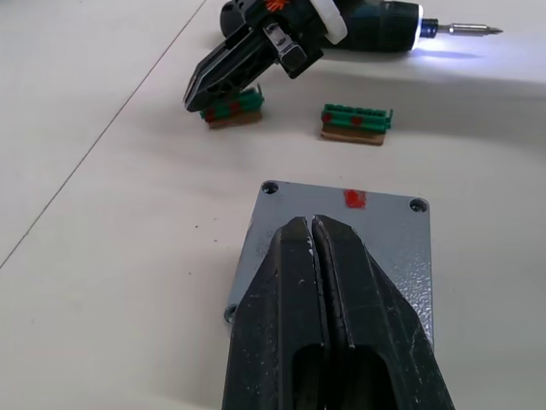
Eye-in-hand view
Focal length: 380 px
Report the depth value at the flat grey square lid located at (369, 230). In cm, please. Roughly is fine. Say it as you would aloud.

fifteen centimetres

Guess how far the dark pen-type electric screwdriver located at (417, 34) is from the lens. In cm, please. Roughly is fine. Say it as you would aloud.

twenty-nine centimetres

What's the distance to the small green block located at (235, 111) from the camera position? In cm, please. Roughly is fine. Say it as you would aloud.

twenty-six centimetres

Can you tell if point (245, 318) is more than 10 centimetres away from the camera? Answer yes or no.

no

